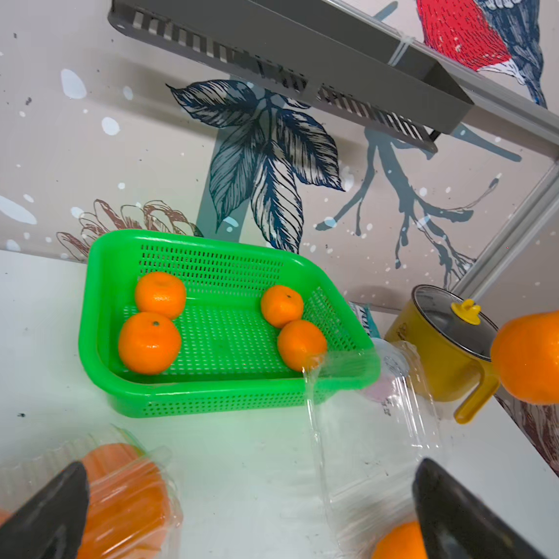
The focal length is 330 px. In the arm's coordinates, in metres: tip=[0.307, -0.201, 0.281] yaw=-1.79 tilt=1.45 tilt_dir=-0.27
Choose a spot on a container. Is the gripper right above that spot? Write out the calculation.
Container: at (128, 553)
Spot straight below the gripper: below the picture
Error right in the picture ≈ -0.020 m
Error up in the picture ≈ 0.024 m
Picture right, in the arm's axes = (cos(yaw), sin(yaw)) = (cos(-1.79), sin(-1.79)) = (-0.217, -0.976)
Picture up, in the arm's axes = (-sin(yaw), cos(yaw)) = (0.976, -0.217)
Move = error right × picture right + error up × picture up = -0.020 × (-0.217, -0.976) + 0.024 × (0.976, -0.217) = (0.028, 0.014) m
New position = tip + move = (0.307, -0.201) + (0.028, 0.014) = (0.335, -0.187) m
Length of the move = √(0.028² + 0.014²) = 0.031 m
Lined up (within 0.02 m)? 0.031 ≥ 0.02, so no
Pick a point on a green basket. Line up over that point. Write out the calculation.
Green basket: at (216, 331)
Spot straight below the gripper: below the picture
Error right in the picture ≈ 0.041 m
Error up in the picture ≈ 0.343 m
Picture right, in the arm's axes = (cos(yaw), sin(yaw)) = (cos(-1.79), sin(-1.79)) = (-0.217, -0.976)
Picture up, in the arm's axes = (-sin(yaw), cos(yaw)) = (0.976, -0.217)
Move = error right × picture right + error up × picture up = 0.041 × (-0.217, -0.976) + 0.343 × (0.976, -0.217) = (0.326, -0.114) m
New position = tip + move = (0.307, -0.201) + (0.326, -0.114) = (0.633, -0.315) m
Length of the move = √(0.326² + (-0.114)²) = 0.345 m
Lined up before moving (within 0.02 m)? 0.345 ≥ 0.02, so no
